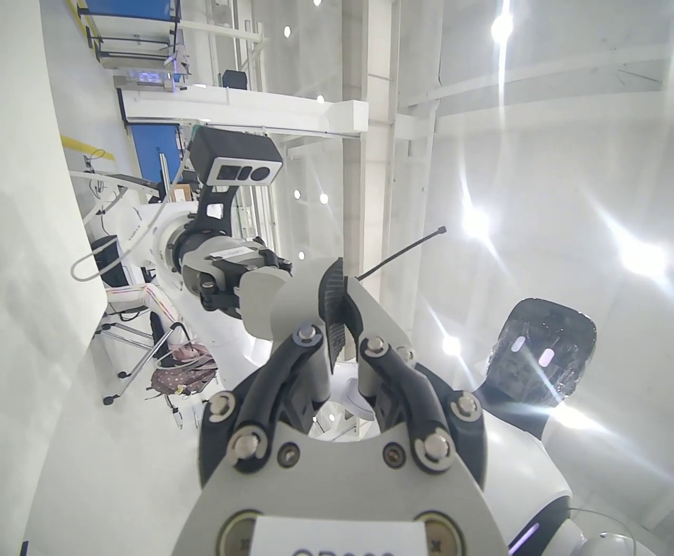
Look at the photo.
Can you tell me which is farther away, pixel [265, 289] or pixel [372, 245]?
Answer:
Pixel [372, 245] is deeper.
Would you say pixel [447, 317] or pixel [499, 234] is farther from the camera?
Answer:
Pixel [447, 317] is deeper.
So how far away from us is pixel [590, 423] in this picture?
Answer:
Approximately 2.00 m.
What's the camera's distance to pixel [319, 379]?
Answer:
The camera is 0.09 m from pixel [319, 379].
